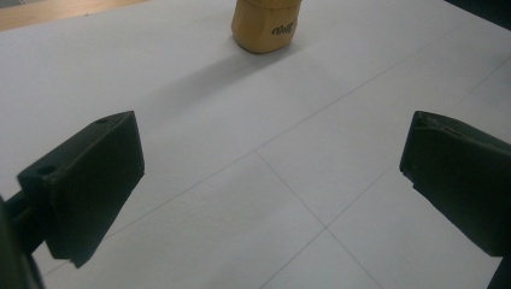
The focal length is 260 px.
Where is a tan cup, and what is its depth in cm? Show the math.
Pixel: (265, 21)
Opposite edges: (231, 26), (295, 26)
Size in pixels = 295 - 231 = 64 px
Actual size ≈ 8.1 cm
Depth = focal length · actual size / size in pixels = 260 · 8.1 / 64 = 32.9 cm
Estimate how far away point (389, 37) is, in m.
0.408
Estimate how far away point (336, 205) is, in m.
0.225
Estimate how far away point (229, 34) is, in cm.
35.8
